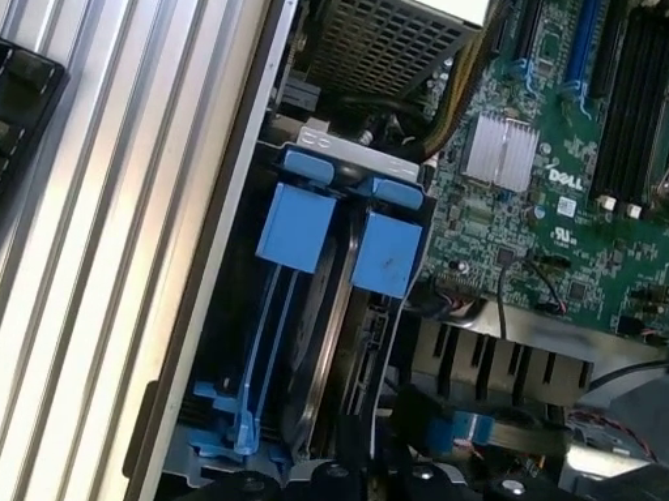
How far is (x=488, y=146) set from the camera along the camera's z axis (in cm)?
32.1

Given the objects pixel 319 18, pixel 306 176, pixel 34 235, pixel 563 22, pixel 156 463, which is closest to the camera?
pixel 156 463

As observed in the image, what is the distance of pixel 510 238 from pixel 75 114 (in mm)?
281

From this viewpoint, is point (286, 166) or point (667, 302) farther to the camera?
point (667, 302)

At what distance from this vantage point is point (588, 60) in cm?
34.6

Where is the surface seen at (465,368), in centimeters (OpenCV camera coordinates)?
(6.3, 5.6, 24.9)

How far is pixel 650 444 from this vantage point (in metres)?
0.287

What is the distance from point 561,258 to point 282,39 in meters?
0.251

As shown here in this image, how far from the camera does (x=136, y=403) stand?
0.314m

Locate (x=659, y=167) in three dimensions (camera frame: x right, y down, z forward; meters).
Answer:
(0.227, -0.058, 0.357)

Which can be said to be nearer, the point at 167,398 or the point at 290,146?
the point at 167,398

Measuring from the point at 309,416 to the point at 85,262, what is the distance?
0.195 metres

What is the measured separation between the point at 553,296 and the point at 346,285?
19.7 cm

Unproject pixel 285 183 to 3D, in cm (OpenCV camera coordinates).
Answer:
(-1.7, -2.4, 17.9)

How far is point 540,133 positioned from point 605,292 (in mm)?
117

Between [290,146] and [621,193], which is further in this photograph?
[621,193]

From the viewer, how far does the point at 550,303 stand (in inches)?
13.05

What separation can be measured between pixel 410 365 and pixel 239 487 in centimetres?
15.5

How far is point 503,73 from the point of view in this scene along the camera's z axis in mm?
334

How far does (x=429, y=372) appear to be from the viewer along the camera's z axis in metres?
0.245

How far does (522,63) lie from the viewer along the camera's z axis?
321mm

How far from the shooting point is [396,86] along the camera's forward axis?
244 mm

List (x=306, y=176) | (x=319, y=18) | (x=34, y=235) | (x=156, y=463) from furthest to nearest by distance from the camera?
1. (x=34, y=235)
2. (x=319, y=18)
3. (x=306, y=176)
4. (x=156, y=463)
